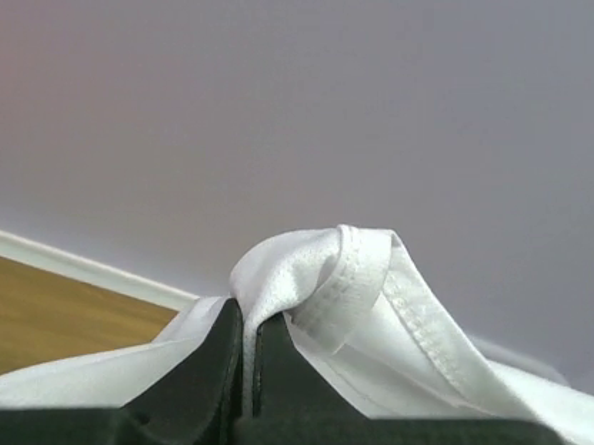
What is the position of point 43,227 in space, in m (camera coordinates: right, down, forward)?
(-0.314, 0.006, 0.679)

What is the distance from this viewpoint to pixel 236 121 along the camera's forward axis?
1.903 feet

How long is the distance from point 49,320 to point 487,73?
1.780ft

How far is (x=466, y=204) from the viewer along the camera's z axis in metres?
0.67

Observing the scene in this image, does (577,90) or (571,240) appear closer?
(577,90)

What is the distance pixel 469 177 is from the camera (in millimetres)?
644

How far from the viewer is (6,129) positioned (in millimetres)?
576

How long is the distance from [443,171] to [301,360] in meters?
0.57

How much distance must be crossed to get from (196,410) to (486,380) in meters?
0.11

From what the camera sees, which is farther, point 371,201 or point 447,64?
point 371,201

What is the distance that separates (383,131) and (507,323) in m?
0.42

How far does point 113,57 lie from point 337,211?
11.92 inches

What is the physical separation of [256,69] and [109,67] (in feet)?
0.46

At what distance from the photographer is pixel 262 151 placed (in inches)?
23.94

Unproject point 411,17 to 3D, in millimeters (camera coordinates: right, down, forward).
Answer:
(103, -183, 510)

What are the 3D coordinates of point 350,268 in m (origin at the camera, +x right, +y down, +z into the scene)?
(0.013, 0.011, 0.137)

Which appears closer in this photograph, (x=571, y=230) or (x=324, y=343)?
(x=324, y=343)

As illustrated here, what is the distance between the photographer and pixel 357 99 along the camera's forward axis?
0.56 meters

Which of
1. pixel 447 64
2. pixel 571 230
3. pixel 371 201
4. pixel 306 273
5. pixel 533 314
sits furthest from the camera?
pixel 533 314

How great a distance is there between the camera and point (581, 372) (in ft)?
3.10

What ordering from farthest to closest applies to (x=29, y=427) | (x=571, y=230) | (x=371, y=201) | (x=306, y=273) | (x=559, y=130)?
1. (x=571, y=230)
2. (x=371, y=201)
3. (x=559, y=130)
4. (x=306, y=273)
5. (x=29, y=427)

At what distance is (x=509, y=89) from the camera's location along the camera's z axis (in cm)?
56.5

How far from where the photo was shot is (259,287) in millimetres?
135
